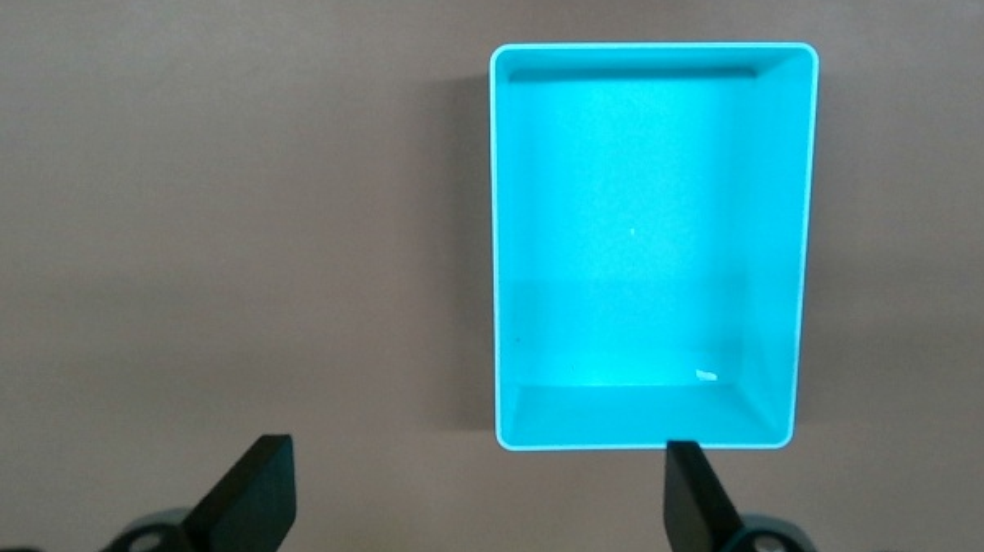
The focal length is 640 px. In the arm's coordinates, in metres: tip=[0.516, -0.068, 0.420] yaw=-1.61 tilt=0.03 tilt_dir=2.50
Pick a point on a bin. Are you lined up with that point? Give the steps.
Bin: at (651, 250)
Spot straight below the gripper: (519, 221)
Offset right in the picture ~ 0.118 m
Offset up in the picture ~ -0.027 m
Picture right, in the arm's axes = (cos(yaw), sin(yaw)) = (cos(-1.61), sin(-1.61)) = (-0.039, -0.999)
Picture up, in the arm's axes = (-sin(yaw), cos(yaw)) = (0.999, -0.039)
Move = offset right * picture right + offset up * picture up = 0.118 * (-0.039, -0.999) + (-0.027) * (0.999, -0.039) = (-0.032, -0.117) m
Target = tip + move = (0.516, -0.068) + (-0.032, -0.117) = (0.484, -0.185) m
Length of the move = sqrt((-0.032)**2 + (-0.117)**2) = 0.121 m
Lined up (within 0.02 m)? 0.121 >= 0.02, so no
